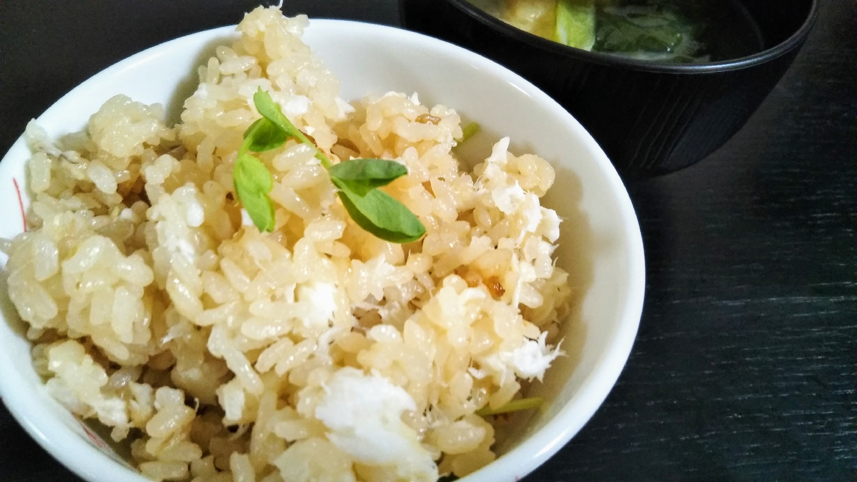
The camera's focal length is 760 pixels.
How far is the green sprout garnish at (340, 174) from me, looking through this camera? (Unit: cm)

13.6 cm.

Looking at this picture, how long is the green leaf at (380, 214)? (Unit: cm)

1.9 cm.

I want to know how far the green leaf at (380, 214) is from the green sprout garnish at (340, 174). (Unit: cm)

1.0 cm.

